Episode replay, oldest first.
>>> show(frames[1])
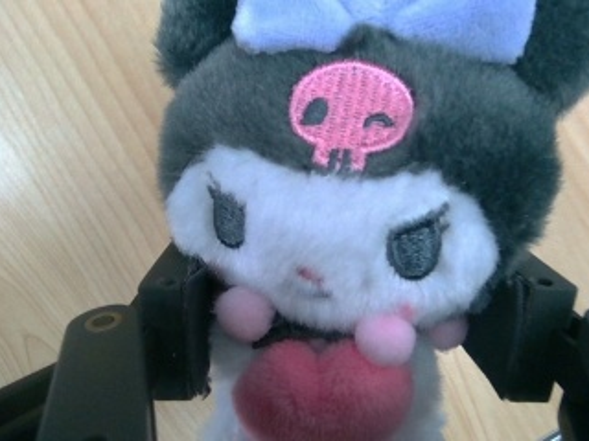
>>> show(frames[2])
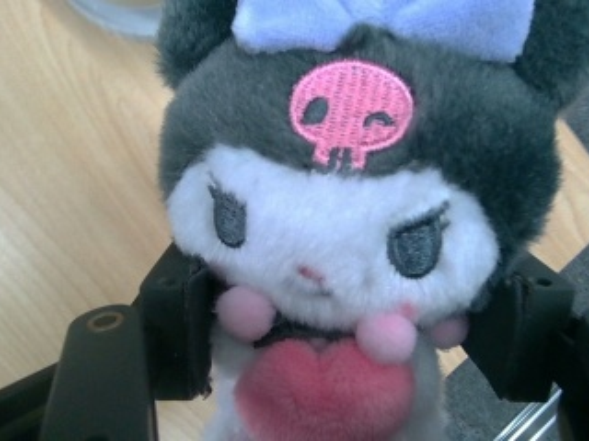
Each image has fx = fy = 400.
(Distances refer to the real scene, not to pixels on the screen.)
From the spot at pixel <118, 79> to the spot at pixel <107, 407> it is 290 millimetres.
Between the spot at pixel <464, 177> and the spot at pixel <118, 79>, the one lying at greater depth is the spot at pixel <118, 79>.
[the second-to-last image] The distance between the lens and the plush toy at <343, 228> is 67 millimetres.
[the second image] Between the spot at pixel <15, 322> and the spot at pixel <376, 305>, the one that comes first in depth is the spot at pixel <376, 305>.
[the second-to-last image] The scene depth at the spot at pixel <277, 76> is 65 millimetres.
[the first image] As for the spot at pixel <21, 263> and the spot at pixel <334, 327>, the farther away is the spot at pixel <21, 263>.
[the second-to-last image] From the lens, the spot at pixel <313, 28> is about 62 millimetres away.
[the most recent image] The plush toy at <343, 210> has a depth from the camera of 67 millimetres.
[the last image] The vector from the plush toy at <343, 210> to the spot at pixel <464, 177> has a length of 21 millimetres.
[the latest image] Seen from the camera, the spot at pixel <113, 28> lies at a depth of 281 millimetres.
